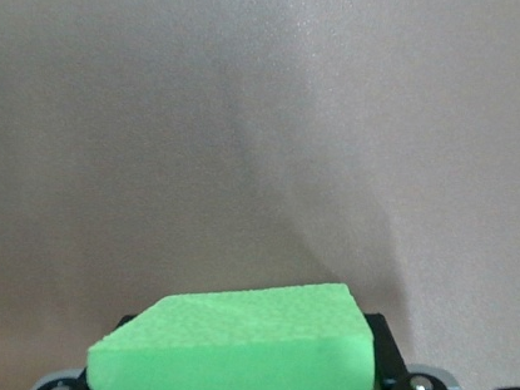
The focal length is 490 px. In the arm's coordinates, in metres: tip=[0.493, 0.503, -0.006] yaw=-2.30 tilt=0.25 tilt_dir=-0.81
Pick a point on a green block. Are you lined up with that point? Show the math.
Green block: at (231, 369)
Where the gripper would land: (255, 334)
Offset right in the picture ≈ -0.002 m
Offset up in the picture ≈ 0.007 m, ignoring height (the point only appears below the landing spot because of the viewpoint)
Picture right, in the arm's axes = (cos(yaw), sin(yaw)) = (cos(-2.30), sin(-2.30)) = (-0.666, -0.746)
Picture up, in the arm's axes = (-sin(yaw), cos(yaw)) = (0.746, -0.666)
Move = offset right × picture right + offset up × picture up = -0.002 × (-0.666, -0.746) + 0.007 × (0.746, -0.666) = (0.007, -0.003) m
New position = tip + move = (0.493, 0.503) + (0.007, -0.003) = (0.500, 0.500) m
Length of the move = √(0.007² + (-0.003)²) = 0.008 m
Lined up (within 0.02 m)? 0.008 < 0.02, so yes
